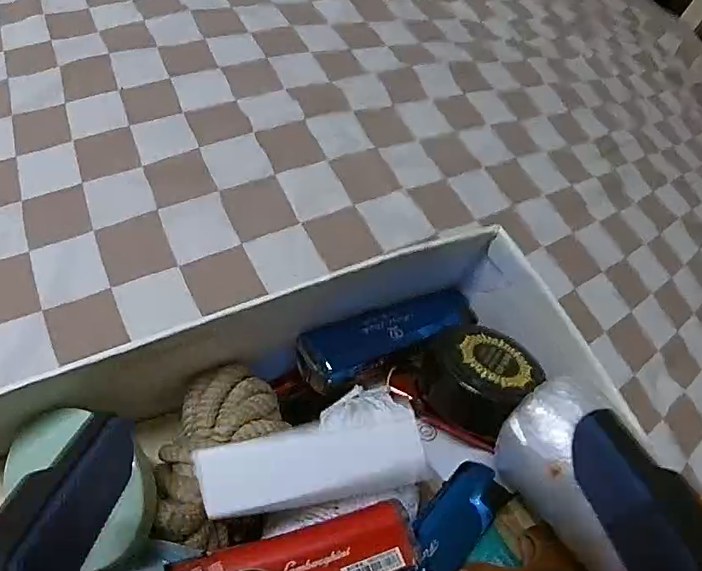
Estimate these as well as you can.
distance between the checkered bed at (200,90) and the white container at (217,338):
24.8 centimeters
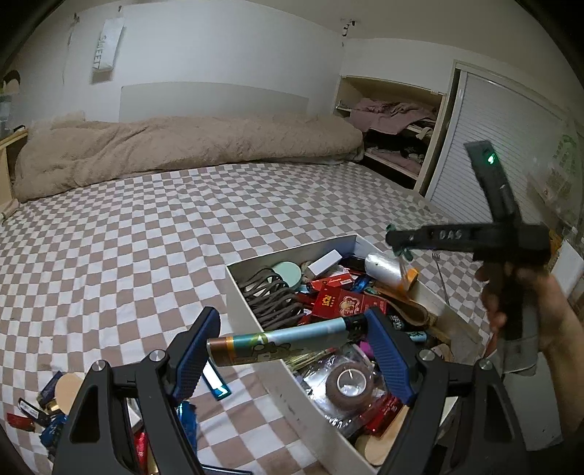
distance between the box at (252,292) and the checkered bed at (128,238):
39.9 centimeters
